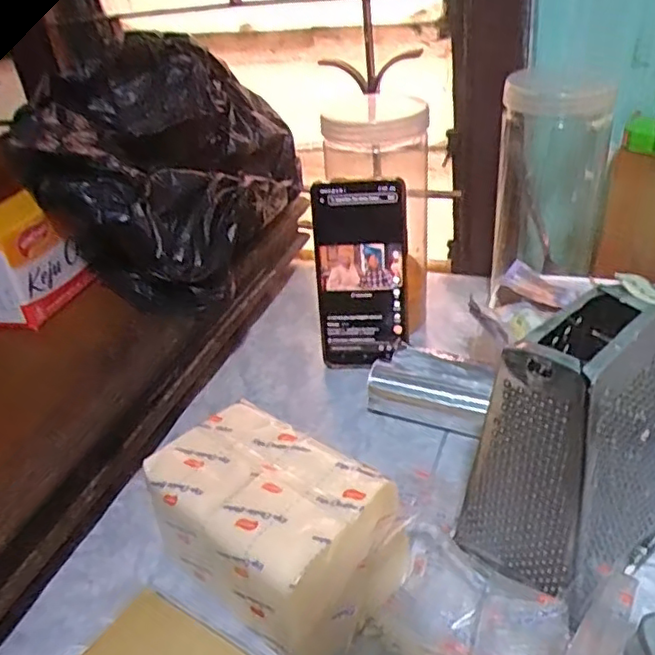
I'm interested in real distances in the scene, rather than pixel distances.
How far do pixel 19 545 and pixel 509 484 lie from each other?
28.5 cm

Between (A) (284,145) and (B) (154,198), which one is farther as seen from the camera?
(A) (284,145)

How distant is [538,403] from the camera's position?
1.011 ft

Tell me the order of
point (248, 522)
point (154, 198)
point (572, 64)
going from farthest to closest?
point (572, 64) → point (154, 198) → point (248, 522)

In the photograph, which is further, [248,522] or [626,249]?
[626,249]

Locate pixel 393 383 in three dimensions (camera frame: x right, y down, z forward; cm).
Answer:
(5.1, 4.4, 49.3)

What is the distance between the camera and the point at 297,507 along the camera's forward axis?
0.345 metres

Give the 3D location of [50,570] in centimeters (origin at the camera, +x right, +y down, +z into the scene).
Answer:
(-17.8, 15.6, 40.7)

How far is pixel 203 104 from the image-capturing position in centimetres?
57.2

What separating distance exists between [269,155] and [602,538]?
0.468m

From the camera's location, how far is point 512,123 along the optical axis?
1.809ft

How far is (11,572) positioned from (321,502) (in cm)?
19.0

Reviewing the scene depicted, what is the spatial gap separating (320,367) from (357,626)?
10.21 inches

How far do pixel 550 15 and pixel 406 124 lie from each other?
164 mm

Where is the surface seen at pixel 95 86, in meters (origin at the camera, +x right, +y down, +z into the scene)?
(-0.197, -0.205, 0.538)

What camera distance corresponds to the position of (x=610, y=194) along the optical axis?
565 mm

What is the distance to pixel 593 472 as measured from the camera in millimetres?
307

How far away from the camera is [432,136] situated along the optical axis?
70.5 cm

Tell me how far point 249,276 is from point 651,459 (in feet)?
1.260

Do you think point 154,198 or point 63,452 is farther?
point 154,198

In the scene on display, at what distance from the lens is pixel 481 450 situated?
35.5cm

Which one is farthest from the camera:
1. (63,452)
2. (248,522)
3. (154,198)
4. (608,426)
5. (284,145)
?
(284,145)

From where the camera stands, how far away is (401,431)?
1.641ft
